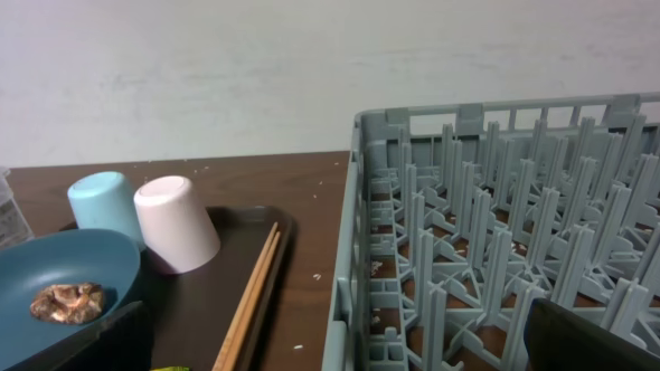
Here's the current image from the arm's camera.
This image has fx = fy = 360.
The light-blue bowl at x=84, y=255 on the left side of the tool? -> Yes.
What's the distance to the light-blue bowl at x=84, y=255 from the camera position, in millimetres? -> Maybe 369 millimetres.
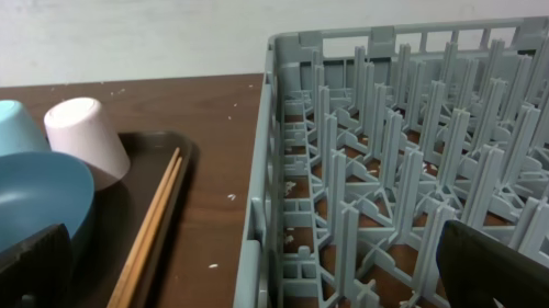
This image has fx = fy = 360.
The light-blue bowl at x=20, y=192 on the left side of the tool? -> Yes.
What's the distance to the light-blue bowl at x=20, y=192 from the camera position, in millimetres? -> Maybe 361 millimetres.
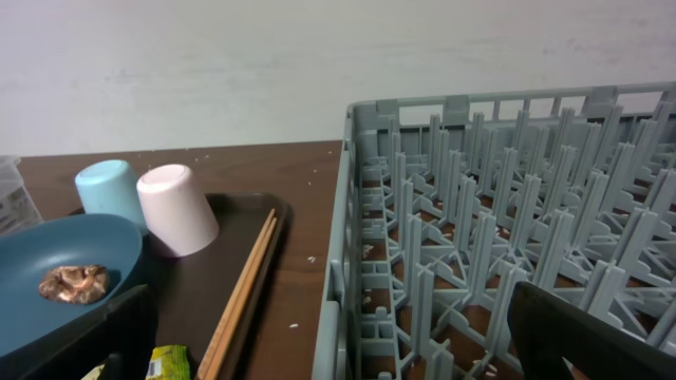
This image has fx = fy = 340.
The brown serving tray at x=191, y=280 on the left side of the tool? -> Yes.
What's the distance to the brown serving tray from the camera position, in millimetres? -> Maybe 342 millimetres.
